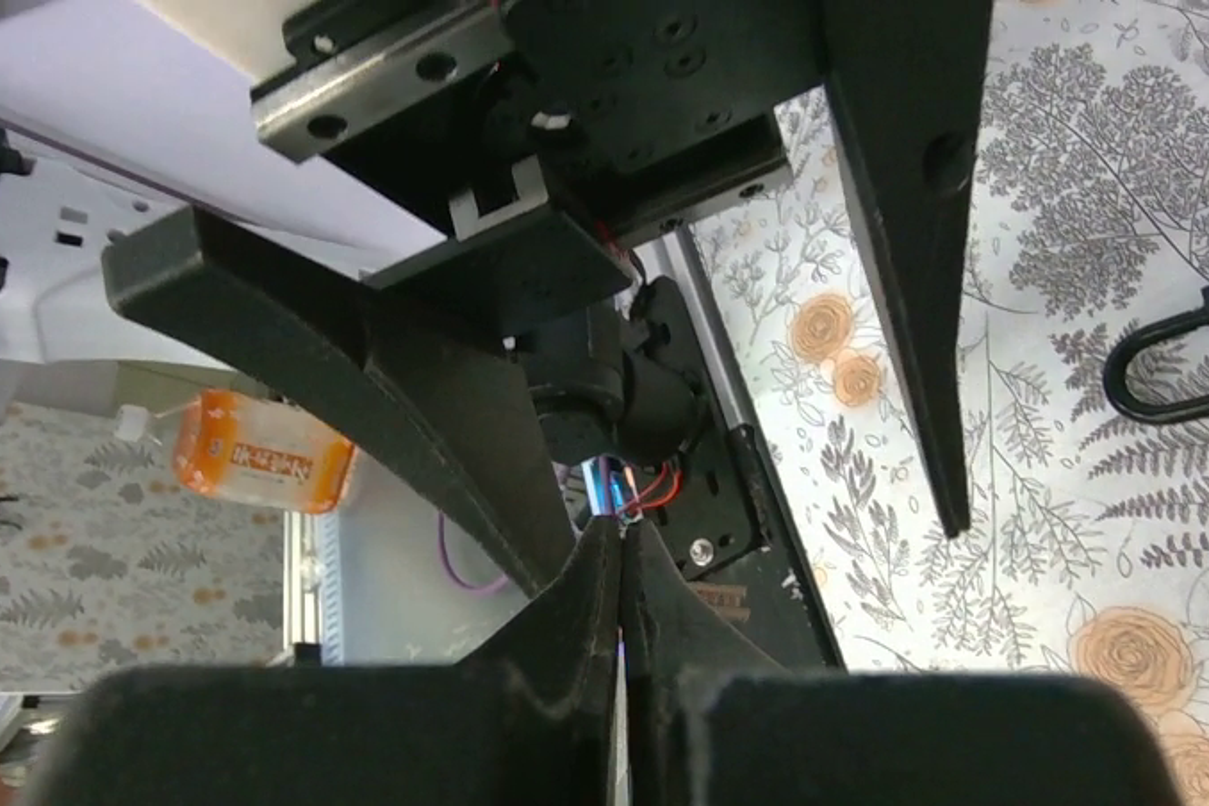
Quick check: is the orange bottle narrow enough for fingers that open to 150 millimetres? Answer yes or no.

Yes

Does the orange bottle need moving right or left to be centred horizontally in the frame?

right

